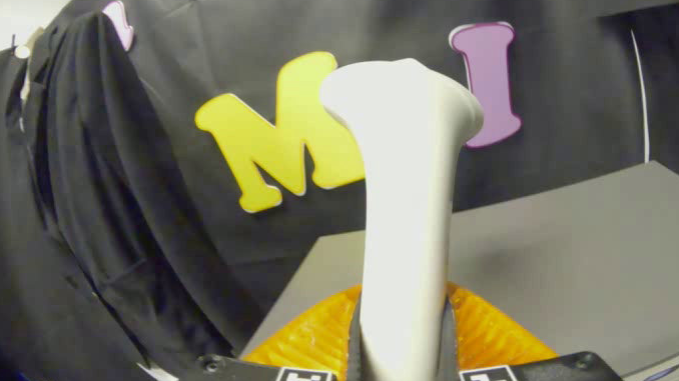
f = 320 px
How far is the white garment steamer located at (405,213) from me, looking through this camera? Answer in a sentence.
From the viewpoint of this photo, the white garment steamer located at (405,213) is 12 centimeters away.

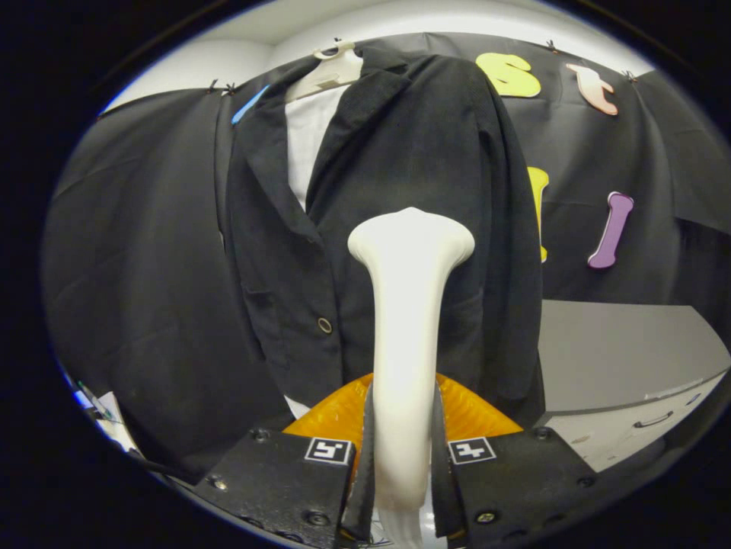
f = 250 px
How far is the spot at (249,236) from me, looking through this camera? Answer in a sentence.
From the viewpoint of this photo, the spot at (249,236) is 31 centimeters away.

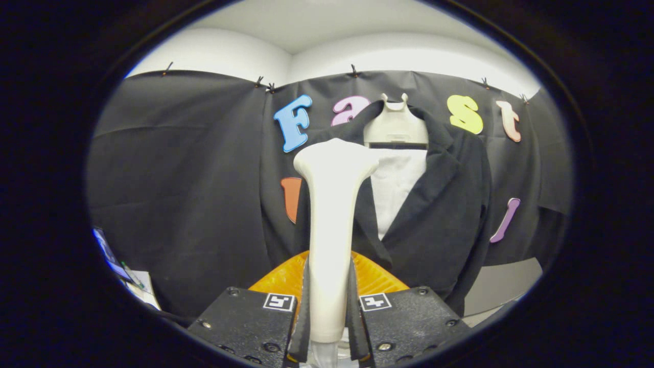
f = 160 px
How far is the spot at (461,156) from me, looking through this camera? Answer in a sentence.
From the viewpoint of this photo, the spot at (461,156) is 23 centimeters away.

